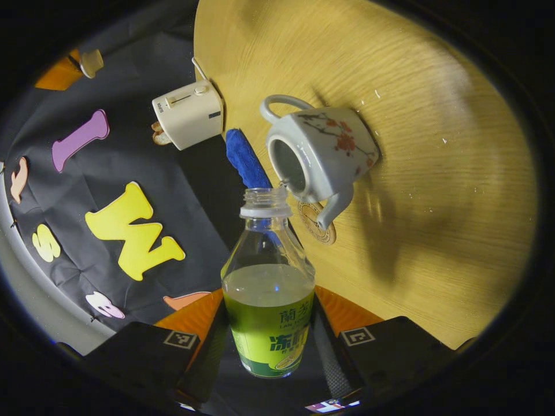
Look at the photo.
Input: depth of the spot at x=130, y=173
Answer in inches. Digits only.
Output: 16.9
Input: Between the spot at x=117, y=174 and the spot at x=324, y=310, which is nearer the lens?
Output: spot at x=324, y=310
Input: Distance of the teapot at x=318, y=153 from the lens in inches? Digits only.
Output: 3.2
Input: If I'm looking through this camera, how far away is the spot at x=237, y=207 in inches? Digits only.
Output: 21.9
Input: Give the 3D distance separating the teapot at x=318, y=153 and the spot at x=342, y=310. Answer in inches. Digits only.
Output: 3.9
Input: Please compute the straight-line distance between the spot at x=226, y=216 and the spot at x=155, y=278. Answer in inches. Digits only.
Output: 15.5
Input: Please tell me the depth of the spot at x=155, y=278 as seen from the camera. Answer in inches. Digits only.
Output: 20.7
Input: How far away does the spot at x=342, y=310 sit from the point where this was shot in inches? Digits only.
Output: 3.5
